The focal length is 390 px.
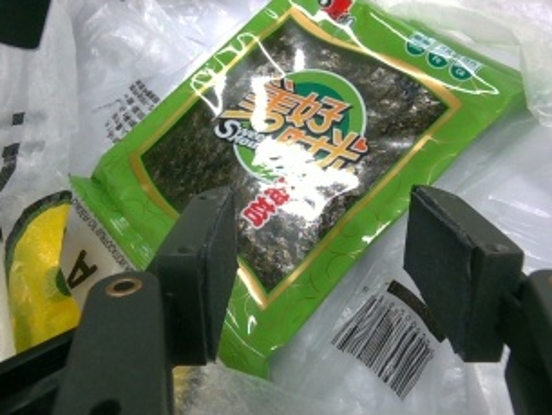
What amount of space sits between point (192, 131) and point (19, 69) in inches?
3.43

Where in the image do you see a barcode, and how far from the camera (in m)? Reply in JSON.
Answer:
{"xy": [382, 336], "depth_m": 0.123}

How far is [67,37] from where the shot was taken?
0.678ft

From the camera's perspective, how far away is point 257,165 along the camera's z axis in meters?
0.15

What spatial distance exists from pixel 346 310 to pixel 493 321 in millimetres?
64

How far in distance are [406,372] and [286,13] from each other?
5.77 inches

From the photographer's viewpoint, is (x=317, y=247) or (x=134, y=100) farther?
(x=134, y=100)

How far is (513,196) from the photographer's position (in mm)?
129

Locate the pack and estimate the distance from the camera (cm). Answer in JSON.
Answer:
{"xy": [297, 182], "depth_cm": 13.8}

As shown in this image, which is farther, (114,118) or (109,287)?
(114,118)

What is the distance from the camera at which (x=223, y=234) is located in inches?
3.43

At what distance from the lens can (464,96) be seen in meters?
0.13

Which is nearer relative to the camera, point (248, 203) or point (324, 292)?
point (324, 292)

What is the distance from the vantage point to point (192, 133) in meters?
0.16

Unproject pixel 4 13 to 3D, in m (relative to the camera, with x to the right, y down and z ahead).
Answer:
(-0.075, -0.054, 0.112)

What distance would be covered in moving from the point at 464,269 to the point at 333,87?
98mm

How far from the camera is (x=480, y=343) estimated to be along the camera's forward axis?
0.07 metres

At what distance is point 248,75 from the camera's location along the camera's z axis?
16.3cm

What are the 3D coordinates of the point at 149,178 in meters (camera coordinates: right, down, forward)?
(-0.049, -0.011, 0.156)
